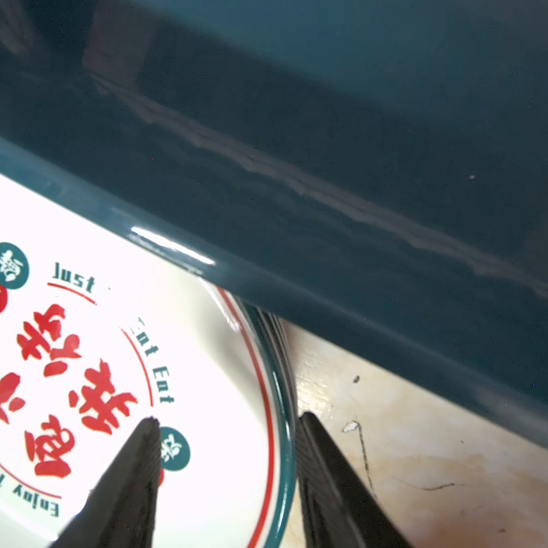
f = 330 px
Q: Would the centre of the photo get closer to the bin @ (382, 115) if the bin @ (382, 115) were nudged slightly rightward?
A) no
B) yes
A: A) no
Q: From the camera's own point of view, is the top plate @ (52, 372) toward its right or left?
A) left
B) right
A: A) left
